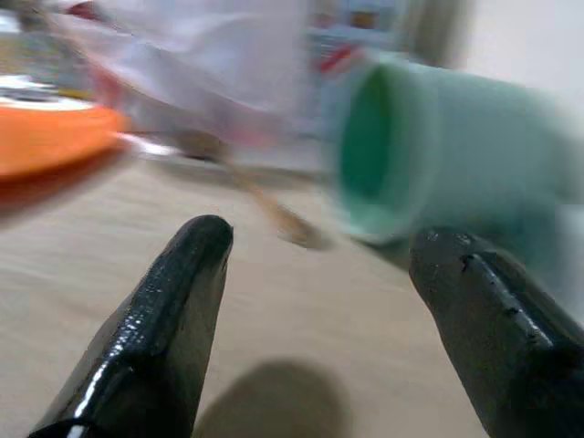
1. Give the depth of pixel x=273, y=84 relative to the camera.
300 millimetres
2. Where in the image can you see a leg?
not visible
3. In this picture, how far from the camera is pixel x=118, y=51?
264 millimetres
